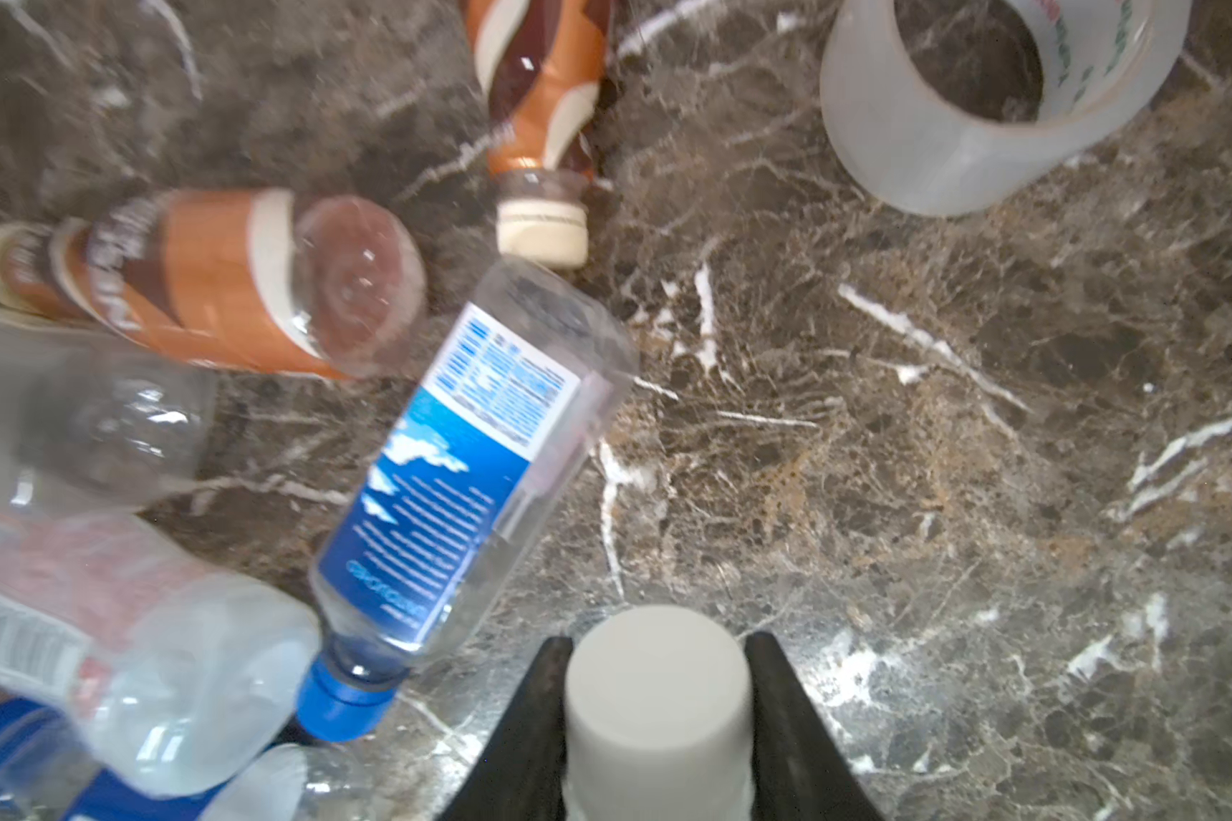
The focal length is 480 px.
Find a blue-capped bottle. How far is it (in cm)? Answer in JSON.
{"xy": [526, 384], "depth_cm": 14.3}
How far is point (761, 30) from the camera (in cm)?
19.3
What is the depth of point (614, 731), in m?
0.070
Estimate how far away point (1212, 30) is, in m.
0.183
